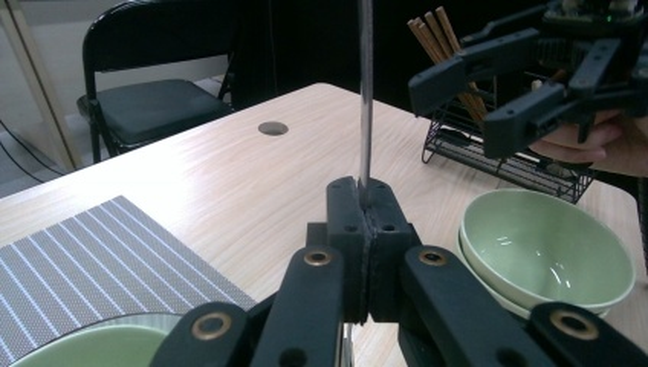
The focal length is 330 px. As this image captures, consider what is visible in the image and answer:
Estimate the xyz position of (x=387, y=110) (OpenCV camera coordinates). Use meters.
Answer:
(0.125, -0.144, 0.659)

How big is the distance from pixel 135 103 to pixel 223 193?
0.862 metres

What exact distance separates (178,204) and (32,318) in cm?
15.7

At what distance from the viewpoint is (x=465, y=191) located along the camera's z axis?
0.459 metres

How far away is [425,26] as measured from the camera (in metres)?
0.379

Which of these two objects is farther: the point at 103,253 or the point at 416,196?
the point at 416,196

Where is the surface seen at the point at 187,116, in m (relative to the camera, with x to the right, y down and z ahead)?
(-0.427, -0.206, 1.028)

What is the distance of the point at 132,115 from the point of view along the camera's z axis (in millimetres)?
993

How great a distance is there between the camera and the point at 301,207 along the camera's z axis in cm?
39.6

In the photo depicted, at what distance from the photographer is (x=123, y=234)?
1.088 ft

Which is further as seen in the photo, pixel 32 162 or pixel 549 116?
pixel 32 162

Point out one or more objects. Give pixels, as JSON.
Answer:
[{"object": "thin grey rod", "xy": [364, 100]}]

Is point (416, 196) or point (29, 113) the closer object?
point (416, 196)

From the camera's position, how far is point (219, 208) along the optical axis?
14.90 inches

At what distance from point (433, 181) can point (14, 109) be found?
146.5cm

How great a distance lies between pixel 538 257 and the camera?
308 mm

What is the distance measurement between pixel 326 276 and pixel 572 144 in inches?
9.31

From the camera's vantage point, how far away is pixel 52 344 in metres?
0.170
